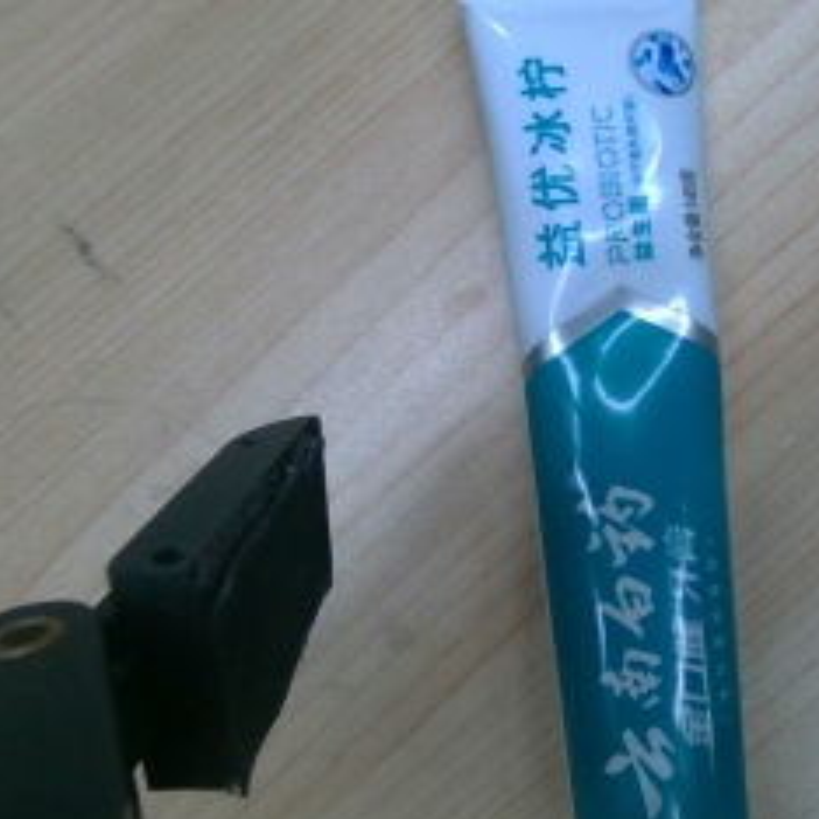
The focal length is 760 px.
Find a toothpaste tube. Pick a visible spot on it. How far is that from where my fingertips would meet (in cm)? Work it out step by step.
Where the fingertips would meet: at (576, 463), depth ≈ 11.2 cm
Toothpaste tube: at (586, 64), depth ≈ 13.3 cm
Ahead = object depth - fingertip depth = 13.3 - 11.2 = 2.1 cm
Right of the fingertips ≈ 0.4 cm
Down from the fingertips ≈ -6.9 cm
Straight-line distance = √(ahead² + right² + down²) = √(2.1² + 0.4² + (-6.9)²) = 7.2 cm
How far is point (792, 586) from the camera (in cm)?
14.7
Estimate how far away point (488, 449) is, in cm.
14.9
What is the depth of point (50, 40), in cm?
15.2
